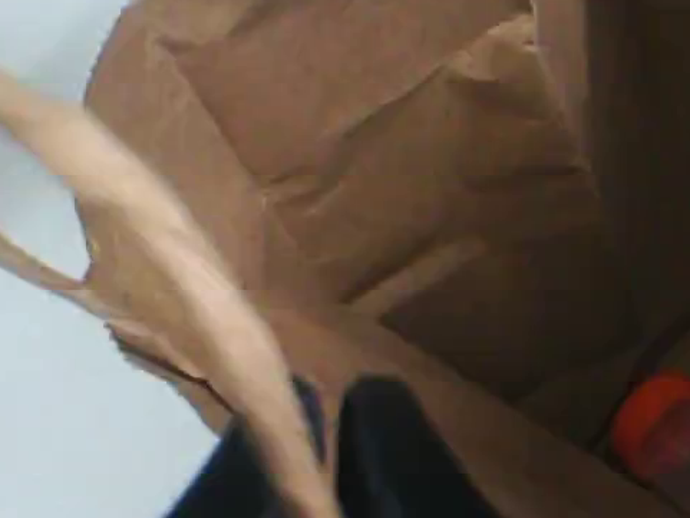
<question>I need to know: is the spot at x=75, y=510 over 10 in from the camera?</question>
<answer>Yes.</answer>
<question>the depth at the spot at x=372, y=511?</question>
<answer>Looks like 0.092 m.</answer>
